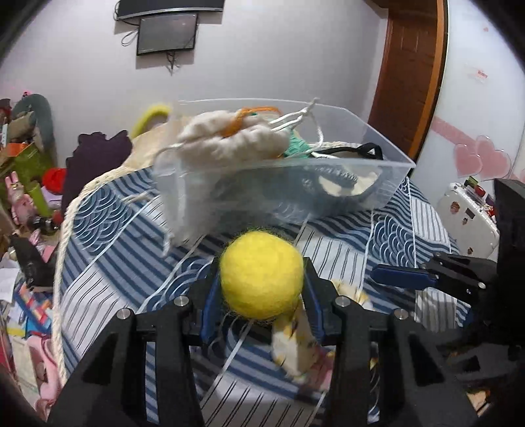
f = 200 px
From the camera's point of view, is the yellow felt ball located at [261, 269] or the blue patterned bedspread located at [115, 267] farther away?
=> The blue patterned bedspread.
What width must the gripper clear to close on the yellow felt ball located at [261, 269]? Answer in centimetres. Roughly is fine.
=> Around 4 centimetres.
